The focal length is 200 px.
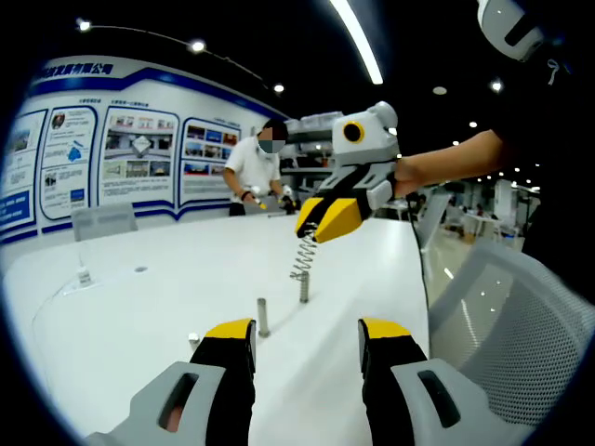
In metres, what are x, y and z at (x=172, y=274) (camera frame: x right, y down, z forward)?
(-0.308, 0.110, 0.382)

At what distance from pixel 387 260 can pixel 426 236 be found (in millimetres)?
593

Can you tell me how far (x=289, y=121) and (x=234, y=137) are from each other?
0.835 meters

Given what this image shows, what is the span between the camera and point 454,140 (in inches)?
141.05

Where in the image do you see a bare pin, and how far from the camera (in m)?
(262,317), 0.230 m

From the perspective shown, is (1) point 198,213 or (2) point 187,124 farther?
(1) point 198,213

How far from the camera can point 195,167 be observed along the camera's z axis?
209.7 cm

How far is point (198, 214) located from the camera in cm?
225.6

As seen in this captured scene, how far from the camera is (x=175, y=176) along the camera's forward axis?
1877 millimetres

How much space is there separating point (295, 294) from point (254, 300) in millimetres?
80

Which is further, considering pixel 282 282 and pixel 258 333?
pixel 282 282

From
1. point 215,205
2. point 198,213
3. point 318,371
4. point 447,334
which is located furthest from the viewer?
point 215,205

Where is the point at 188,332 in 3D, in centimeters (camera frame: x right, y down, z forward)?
(-16.2, 14.7, 21.5)

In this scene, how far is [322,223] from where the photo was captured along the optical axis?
16.5 cm

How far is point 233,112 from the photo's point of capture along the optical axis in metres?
2.384

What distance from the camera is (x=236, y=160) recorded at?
1405 mm

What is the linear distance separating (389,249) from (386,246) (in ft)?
0.103

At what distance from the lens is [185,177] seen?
199.6 centimetres
